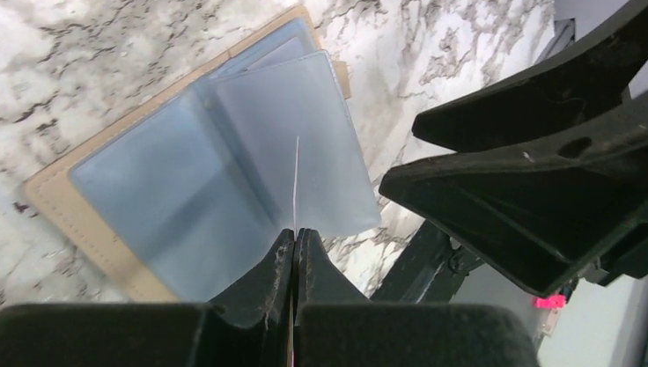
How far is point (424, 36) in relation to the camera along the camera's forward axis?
0.997ft

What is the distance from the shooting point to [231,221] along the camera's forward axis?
197mm

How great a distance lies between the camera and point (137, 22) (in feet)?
0.50

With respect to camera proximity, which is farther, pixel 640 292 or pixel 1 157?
pixel 640 292

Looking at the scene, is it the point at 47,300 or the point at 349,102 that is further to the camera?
the point at 349,102

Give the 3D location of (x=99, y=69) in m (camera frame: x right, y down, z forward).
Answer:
(-0.087, -0.044, 0.146)

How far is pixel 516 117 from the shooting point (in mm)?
182

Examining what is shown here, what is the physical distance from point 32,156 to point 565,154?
0.596ft

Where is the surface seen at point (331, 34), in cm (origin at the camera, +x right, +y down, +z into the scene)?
(0.4, -9.0, 23.1)

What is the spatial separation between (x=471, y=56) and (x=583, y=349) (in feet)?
7.86

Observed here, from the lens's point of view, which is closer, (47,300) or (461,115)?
(47,300)

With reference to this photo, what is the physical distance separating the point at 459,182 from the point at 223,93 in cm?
11.3

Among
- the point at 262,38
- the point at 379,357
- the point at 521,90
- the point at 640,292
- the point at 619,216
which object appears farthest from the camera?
the point at 640,292

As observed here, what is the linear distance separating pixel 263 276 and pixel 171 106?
0.11 meters

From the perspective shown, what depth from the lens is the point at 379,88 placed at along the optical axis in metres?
0.27

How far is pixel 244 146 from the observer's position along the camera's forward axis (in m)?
0.19

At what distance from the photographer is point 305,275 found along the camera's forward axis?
0.09 m

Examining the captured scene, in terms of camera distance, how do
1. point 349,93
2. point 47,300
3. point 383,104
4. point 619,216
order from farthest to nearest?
point 383,104 → point 349,93 → point 47,300 → point 619,216

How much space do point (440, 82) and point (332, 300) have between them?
29.3 cm

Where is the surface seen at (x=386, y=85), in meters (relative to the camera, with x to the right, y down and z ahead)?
(0.045, -0.071, 0.277)

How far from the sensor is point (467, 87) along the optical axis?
0.37 m

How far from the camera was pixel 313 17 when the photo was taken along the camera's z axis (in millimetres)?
219

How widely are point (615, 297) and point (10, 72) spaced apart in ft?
9.01
